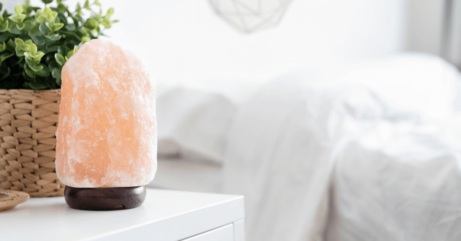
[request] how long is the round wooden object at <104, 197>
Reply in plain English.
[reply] Probably 97 millimetres.
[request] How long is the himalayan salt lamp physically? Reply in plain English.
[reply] Best guess, 199 millimetres.
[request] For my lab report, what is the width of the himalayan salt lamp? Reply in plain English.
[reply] I'd put it at 117 millimetres.
